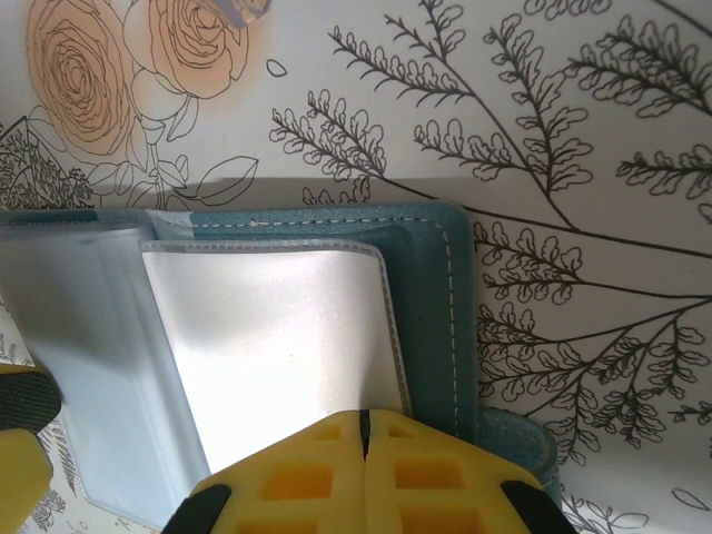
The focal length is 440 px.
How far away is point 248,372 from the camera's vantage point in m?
0.10

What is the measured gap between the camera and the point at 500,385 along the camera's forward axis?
8.2 centimetres

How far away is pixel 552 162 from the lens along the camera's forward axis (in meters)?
0.07

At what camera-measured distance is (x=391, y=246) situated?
7.6cm

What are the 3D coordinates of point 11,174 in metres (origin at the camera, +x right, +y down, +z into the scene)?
(-0.108, -0.029, 0.133)

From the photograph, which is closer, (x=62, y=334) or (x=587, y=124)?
(x=587, y=124)

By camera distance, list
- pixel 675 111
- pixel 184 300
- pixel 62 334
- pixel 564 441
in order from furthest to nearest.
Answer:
1. pixel 62 334
2. pixel 184 300
3. pixel 564 441
4. pixel 675 111

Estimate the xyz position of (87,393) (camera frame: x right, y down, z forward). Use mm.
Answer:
(-82, 38, 130)

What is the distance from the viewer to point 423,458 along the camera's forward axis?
70 millimetres

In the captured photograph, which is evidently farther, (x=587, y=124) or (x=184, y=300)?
(x=184, y=300)

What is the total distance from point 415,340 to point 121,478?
0.402 feet

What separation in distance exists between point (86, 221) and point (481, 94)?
4.06 inches

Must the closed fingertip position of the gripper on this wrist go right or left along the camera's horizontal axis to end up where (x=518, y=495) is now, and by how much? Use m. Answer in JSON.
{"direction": "right", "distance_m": 0.020}

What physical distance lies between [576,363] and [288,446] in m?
0.05

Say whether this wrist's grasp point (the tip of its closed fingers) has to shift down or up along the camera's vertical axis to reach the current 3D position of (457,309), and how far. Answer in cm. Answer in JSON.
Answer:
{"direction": "up", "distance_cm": 2.8}

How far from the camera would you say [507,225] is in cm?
7.2

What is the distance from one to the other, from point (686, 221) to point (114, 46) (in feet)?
0.38

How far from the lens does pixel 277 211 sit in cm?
8.5

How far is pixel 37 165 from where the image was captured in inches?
4.93

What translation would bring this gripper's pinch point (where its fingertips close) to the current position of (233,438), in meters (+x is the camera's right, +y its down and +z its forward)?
(-0.034, 0.009, 0.020)

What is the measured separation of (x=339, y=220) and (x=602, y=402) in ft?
0.18

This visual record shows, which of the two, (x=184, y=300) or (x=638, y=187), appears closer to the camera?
(x=638, y=187)

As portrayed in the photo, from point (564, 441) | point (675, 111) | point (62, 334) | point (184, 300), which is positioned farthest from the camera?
point (62, 334)

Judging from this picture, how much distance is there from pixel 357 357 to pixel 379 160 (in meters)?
0.04

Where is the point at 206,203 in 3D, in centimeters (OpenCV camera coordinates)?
(-3.5, -1.5, 10.0)

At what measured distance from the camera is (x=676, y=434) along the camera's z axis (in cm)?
7.1

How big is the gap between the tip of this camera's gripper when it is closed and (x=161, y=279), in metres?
0.06
